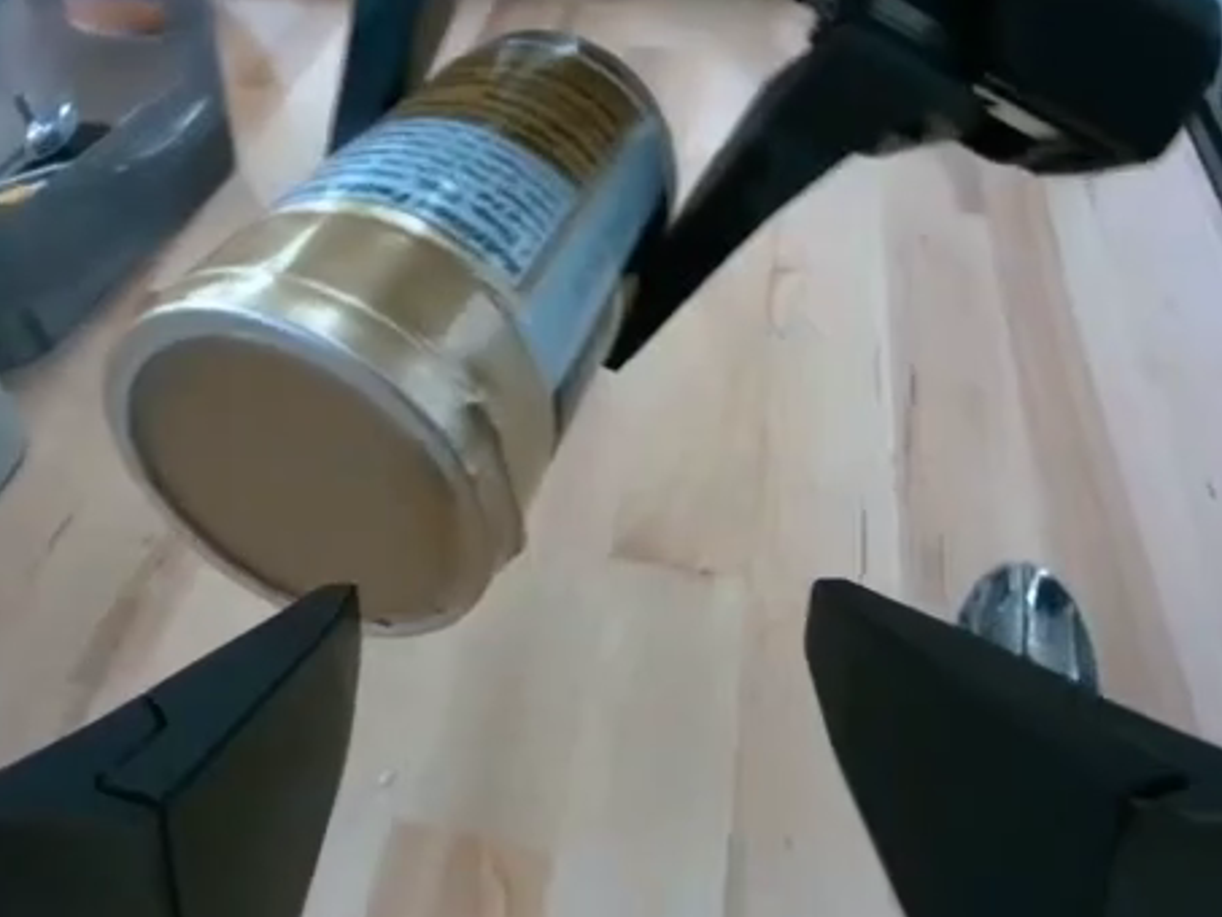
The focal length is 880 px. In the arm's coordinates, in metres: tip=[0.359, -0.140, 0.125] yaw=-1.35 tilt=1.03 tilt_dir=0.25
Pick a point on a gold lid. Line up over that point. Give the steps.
Gold lid: at (327, 484)
Going straight down, the gripper lands at: (570, 893)
Error right in the picture ≈ -0.032 m
Error up in the picture ≈ 0.015 m
Picture right, in the arm's axes = (cos(yaw), sin(yaw)) = (cos(-1.35), sin(-1.35)) = (0.219, -0.976)
Picture up, in the arm's axes = (-sin(yaw), cos(yaw)) = (0.976, 0.219)
Move = error right × picture right + error up × picture up = -0.032 × (0.219, -0.976) + 0.015 × (0.976, 0.219) = (0.008, 0.035) m
Target = tip + move = (0.359, -0.140) + (0.008, 0.035) = (0.367, -0.105) m
Length of the move = √(0.008² + 0.035²) = 0.036 m
Already lined up (within 0.02 m)? 0.036 ≥ 0.02, so no
